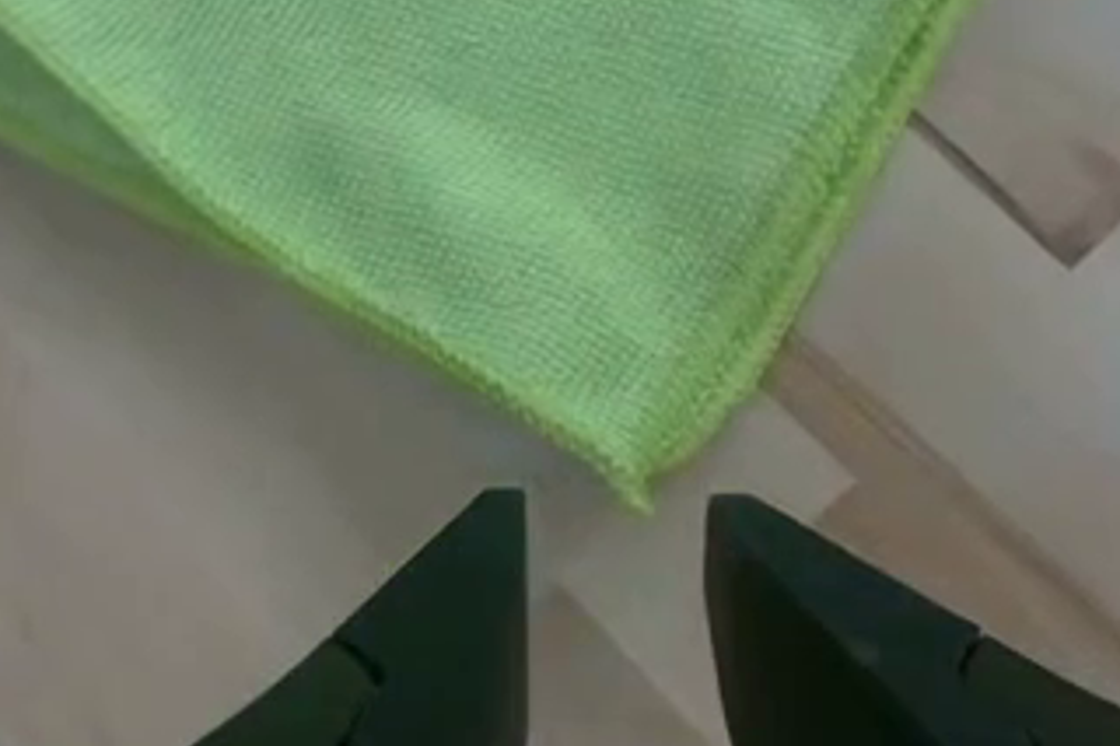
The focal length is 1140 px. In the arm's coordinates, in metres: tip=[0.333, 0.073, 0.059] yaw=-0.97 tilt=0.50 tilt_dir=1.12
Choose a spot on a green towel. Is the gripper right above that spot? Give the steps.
Green towel: pixel (460, 1)
Going straight down, the gripper lands at: (723, 494)
Error right in the picture ≈ -0.043 m
Error up in the picture ≈ 0.080 m
Picture right, in the arm's axes = (cos(yaw), sin(yaw)) = (cos(-0.97), sin(-0.97)) = (0.565, -0.825)
Picture up, in the arm's axes = (-sin(yaw), cos(yaw)) = (0.825, 0.565)
Move = error right * picture right + error up * picture up = -0.043 * (0.565, -0.825) + 0.080 * (0.825, 0.565) = (0.042, 0.081) m
Target = tip + move = (0.333, 0.073) + (0.042, 0.081) = (0.375, 0.154) m
Length of the move = sqrt(0.042^2 + 0.081^2) = 0.091 m
Lined up (within 0.02 m)? 0.091 >= 0.02, so no
